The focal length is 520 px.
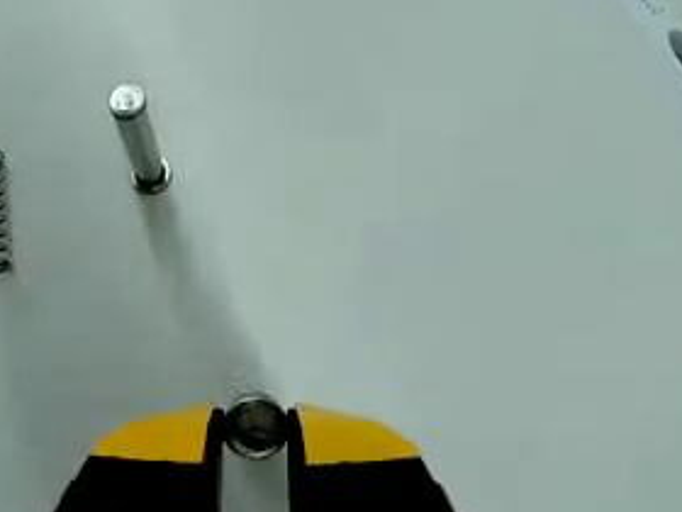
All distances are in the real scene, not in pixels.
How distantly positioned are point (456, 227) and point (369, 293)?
0.159 feet

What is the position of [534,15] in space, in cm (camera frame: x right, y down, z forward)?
(12.0, -13.4, 26.6)

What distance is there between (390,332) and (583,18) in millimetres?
233

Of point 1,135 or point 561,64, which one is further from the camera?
point 561,64

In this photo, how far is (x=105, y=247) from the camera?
0.185 meters

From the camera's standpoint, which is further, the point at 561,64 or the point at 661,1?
the point at 661,1

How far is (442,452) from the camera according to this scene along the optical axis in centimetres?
19.0

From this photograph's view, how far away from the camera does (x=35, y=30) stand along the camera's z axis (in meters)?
0.204

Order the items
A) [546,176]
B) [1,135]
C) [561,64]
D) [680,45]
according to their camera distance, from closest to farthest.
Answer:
[1,135] < [546,176] < [561,64] < [680,45]

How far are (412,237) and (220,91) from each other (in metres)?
0.104

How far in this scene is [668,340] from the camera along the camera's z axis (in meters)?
0.224

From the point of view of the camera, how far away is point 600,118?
0.253m

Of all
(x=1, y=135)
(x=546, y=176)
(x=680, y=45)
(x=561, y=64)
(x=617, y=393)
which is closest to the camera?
(x=1, y=135)

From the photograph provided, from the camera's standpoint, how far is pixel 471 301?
209 millimetres

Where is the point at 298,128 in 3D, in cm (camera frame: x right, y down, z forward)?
(-1.8, -5.5, 21.6)

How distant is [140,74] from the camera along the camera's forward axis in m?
0.208

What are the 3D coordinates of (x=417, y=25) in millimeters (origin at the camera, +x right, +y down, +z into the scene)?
(43, -116, 245)

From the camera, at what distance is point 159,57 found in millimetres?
212

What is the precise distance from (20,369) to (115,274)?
5.4 cm

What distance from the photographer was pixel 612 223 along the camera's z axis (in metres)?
0.235

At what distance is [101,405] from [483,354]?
0.486 feet

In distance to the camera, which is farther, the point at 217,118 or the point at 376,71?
the point at 376,71

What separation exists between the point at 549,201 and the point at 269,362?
0.146m
